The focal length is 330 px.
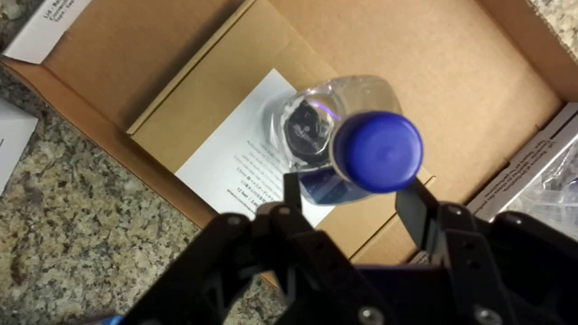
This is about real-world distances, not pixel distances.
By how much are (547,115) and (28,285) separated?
0.55 m

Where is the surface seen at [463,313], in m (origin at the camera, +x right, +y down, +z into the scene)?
(0.037, 0.033, 0.072)

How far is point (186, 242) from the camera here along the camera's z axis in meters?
0.34

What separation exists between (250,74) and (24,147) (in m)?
0.22

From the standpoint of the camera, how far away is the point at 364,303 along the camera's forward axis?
0.07 meters

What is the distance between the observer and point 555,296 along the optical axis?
10.1 cm

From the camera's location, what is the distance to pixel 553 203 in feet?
1.14

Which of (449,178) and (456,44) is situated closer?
(456,44)

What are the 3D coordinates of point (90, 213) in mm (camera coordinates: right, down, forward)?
(-196, 49, 324)

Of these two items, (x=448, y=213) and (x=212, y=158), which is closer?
(x=448, y=213)

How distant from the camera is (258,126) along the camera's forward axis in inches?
11.49

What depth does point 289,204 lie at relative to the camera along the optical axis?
0.13 metres

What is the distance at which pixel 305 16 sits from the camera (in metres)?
0.30

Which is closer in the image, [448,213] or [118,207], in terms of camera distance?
[448,213]

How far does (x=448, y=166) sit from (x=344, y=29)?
173 mm

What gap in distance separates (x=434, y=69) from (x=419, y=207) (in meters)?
0.22

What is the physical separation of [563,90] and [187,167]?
14.34 inches

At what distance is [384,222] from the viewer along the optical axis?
0.32 metres

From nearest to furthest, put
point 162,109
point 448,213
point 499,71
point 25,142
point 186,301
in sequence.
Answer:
point 186,301, point 448,213, point 162,109, point 25,142, point 499,71

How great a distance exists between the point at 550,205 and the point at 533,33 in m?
0.18

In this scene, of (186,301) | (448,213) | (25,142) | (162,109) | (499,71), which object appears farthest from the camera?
(499,71)

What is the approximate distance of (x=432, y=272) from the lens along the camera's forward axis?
96 mm

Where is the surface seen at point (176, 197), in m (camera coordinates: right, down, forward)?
(-0.100, 0.030, 0.291)
